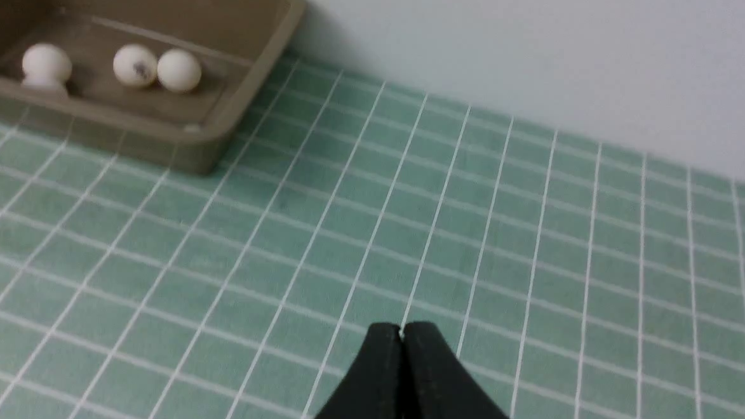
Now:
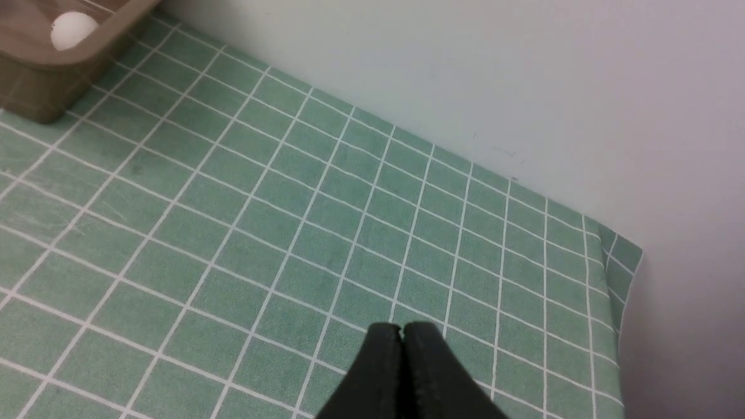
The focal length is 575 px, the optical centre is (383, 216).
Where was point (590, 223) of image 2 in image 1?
[742, 188]
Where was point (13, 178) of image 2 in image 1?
[187, 228]
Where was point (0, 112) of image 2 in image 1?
[167, 172]
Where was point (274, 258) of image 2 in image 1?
[409, 269]
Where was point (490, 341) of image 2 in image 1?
[633, 330]
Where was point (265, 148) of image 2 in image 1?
[388, 166]
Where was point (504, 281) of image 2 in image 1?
[645, 266]
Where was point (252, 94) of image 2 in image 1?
[371, 115]
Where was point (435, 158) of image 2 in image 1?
[558, 145]
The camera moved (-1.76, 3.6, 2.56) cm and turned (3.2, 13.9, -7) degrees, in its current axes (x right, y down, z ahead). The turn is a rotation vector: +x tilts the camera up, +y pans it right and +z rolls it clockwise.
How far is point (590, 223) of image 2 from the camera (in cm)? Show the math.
Same point in image 1: (742, 188)
Lens distortion: small
Corrected for the turn = (742, 188) rotated by (-3.2, -13.9, 7) degrees = (570, 253)
Parallax in y = 253 - 223 = 30 px
Pixels from centre = 253 - 216 = 37 px
Depth = (focal length * move down - pixels from centre * move ahead) / parallax = (575 * 3.6 - 37 * 2.56) / 30 = (2070 - 94.72) / 30 = 1975.28 / 30 = 65.8 cm
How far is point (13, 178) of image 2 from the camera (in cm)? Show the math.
Same point in image 1: (187, 228)
Lens distortion: small
Corrected for the turn = (187, 228) rotated by (-3.2, -13.9, 7) degrees = (11, 227)
Parallax in y = 227 - 178 = 49 px
Pixels from centre = 227 - 216 = 11 px
Depth = (focal length * move down - pixels from centre * move ahead) / parallax = (575 * 3.6 - 11 * 2.56) / 49 = (2070 - 28.16) / 49 = 2041.84 / 49 = 41.7 cm
